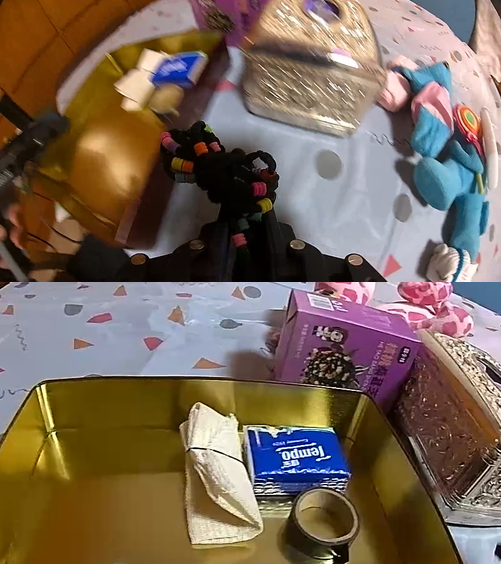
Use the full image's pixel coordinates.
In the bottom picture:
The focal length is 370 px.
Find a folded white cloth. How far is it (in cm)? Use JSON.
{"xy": [215, 485], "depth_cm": 22.0}
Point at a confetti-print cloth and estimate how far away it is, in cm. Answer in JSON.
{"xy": [127, 316], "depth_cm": 44.5}
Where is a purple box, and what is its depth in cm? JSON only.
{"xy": [344, 339], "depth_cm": 29.1}
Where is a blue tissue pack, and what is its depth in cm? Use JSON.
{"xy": [295, 459], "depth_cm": 26.0}
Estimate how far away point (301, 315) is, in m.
0.279
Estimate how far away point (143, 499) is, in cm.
25.4
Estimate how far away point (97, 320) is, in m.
0.435
